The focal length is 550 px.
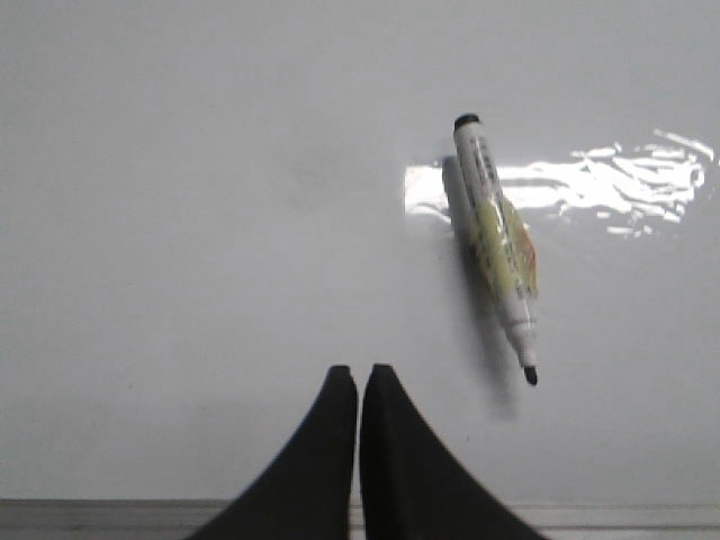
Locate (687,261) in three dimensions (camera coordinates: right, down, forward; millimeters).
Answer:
(162, 7, 277)

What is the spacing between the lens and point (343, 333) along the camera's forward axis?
259 millimetres

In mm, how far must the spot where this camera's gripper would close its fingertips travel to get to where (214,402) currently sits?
147

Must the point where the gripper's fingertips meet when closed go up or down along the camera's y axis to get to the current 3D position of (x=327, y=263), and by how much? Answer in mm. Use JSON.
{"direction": "up", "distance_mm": 25}

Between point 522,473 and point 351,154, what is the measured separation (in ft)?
0.57

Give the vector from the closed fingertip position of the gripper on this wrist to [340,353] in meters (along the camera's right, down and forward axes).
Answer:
(-0.009, 0.016, 0.139)

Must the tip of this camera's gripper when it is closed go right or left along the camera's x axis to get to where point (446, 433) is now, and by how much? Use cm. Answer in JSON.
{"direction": "right", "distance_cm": 3.7}

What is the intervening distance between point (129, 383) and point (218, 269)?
6.4cm

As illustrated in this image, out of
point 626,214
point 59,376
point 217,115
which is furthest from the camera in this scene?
point 217,115

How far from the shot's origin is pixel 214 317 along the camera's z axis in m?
0.26

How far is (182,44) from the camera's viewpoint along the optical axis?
0.32 meters

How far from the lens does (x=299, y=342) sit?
0.26 m

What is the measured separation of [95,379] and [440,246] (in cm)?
17.0

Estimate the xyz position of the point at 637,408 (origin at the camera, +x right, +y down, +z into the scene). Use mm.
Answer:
(124, 72, 251)

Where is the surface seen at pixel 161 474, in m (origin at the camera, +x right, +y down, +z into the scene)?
(-0.083, 0.094, 0.232)

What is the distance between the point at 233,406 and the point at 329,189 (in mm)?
116

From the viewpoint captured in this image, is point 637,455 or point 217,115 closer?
point 637,455

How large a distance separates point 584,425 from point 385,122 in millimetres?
180

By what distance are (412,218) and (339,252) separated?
0.04 m

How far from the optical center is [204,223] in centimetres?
28.0

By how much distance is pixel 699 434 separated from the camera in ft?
0.81

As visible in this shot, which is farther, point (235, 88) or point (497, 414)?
point (235, 88)

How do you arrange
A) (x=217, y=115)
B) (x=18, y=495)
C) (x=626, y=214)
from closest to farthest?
1. (x=18, y=495)
2. (x=626, y=214)
3. (x=217, y=115)

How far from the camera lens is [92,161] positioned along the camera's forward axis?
292mm

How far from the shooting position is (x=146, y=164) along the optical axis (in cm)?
29.2

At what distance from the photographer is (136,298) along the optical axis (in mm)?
263
